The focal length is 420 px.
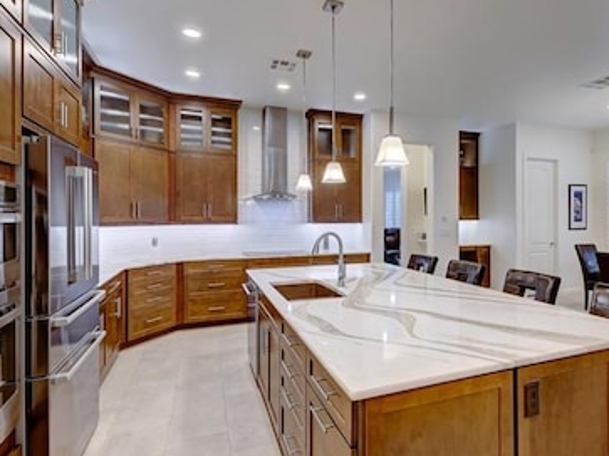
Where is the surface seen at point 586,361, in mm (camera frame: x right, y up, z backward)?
(1092, -513, -1487)

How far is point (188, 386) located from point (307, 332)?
223 cm

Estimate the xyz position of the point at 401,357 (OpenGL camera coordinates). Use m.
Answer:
(0.35, -0.45, -1.42)

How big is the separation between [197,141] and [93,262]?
310 centimetres

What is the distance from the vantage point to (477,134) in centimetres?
712

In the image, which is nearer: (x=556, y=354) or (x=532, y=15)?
(x=556, y=354)

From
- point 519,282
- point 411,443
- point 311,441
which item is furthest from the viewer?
point 519,282

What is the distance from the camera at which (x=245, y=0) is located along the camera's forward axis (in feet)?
9.77

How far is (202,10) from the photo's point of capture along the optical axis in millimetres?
3172

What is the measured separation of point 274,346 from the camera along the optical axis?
2.61 metres

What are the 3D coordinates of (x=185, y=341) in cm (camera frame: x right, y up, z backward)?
(-125, -124, -485)

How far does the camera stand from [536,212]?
640 centimetres

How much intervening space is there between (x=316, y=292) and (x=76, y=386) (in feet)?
4.96

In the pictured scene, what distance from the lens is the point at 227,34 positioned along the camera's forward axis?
354 centimetres

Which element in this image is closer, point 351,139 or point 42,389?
point 42,389

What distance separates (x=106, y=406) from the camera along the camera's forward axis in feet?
10.8

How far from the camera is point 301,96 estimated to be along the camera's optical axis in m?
5.31

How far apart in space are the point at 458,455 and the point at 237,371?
281 centimetres

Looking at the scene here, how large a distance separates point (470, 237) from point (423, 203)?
1.21 metres

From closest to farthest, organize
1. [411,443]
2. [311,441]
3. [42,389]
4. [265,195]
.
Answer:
1. [411,443]
2. [311,441]
3. [42,389]
4. [265,195]

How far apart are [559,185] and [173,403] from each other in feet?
21.0

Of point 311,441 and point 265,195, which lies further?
point 265,195

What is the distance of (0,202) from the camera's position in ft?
5.97
